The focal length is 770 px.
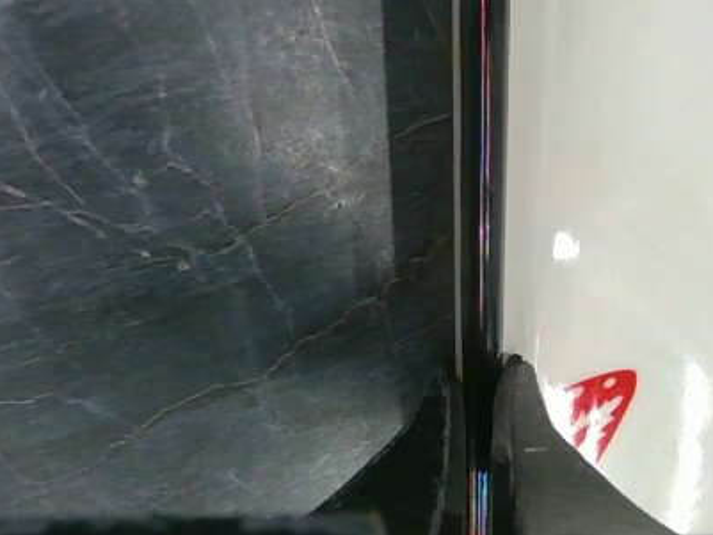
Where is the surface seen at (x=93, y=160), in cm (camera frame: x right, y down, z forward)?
(-3.5, -1.5, 11.4)

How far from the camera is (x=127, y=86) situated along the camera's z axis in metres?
0.11

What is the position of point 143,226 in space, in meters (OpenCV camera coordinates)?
(-0.030, -0.006, 0.120)

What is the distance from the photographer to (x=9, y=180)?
11.1 cm

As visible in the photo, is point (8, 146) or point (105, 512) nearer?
point (8, 146)

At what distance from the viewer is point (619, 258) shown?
0.502ft

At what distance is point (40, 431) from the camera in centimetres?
12.6

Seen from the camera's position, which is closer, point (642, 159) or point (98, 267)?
point (98, 267)

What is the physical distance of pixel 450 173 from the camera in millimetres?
134

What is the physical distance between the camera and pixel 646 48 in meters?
0.14

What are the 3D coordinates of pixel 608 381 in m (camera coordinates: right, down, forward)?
(0.057, 0.026, 0.167)

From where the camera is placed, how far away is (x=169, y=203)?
120 mm

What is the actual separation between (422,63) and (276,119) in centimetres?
2.5

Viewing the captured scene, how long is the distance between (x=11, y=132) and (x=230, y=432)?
0.06 metres

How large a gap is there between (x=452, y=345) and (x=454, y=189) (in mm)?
32

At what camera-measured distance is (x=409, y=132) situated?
0.13 meters

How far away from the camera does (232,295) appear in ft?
0.42

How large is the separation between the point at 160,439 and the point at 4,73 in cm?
6.1

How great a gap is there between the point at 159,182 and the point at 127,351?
0.090 feet

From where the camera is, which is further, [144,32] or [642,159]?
[642,159]

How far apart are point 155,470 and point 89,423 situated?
0.047 feet
